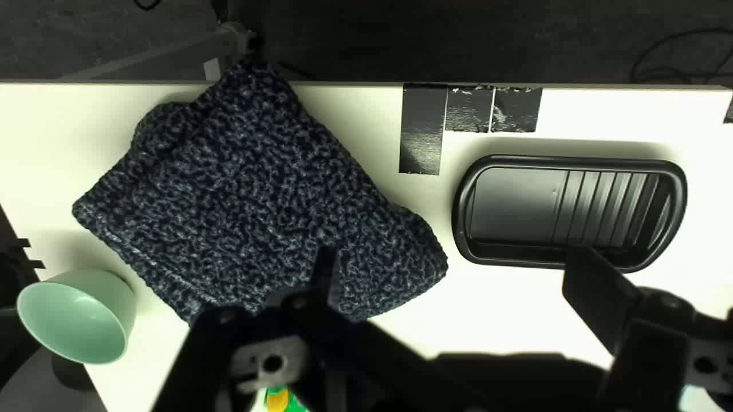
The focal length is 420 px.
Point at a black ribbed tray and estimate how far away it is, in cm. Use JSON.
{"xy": [515, 202], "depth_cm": 51.9}
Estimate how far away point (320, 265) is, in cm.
13.5
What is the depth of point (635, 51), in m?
1.162
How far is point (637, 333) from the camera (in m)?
0.095
